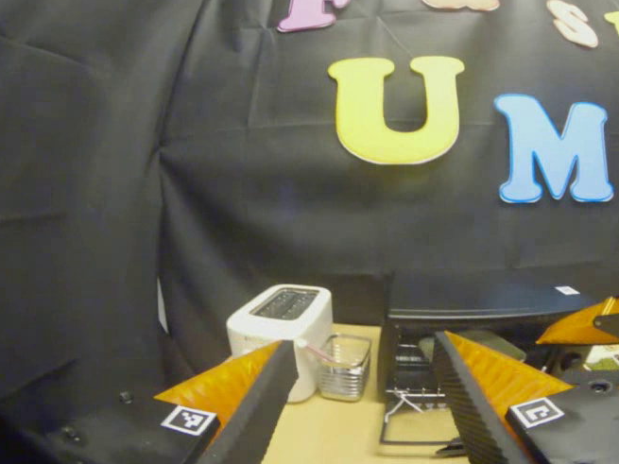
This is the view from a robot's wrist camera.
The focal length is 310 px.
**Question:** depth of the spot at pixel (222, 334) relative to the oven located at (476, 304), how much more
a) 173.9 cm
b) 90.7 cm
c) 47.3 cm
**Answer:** c

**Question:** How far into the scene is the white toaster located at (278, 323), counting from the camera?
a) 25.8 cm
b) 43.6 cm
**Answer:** b

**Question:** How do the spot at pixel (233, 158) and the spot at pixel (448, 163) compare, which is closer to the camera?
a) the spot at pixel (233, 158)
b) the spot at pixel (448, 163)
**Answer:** b

